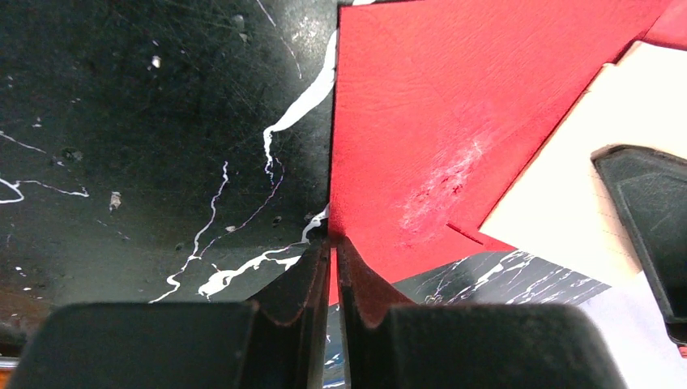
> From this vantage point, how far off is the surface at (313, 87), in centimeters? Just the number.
8.9
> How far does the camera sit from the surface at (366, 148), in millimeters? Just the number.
112
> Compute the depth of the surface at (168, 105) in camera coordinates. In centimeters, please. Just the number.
7.9
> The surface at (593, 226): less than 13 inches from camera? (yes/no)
Yes.
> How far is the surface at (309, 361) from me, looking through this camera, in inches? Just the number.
2.1
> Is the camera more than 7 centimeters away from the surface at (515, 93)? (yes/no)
Yes.
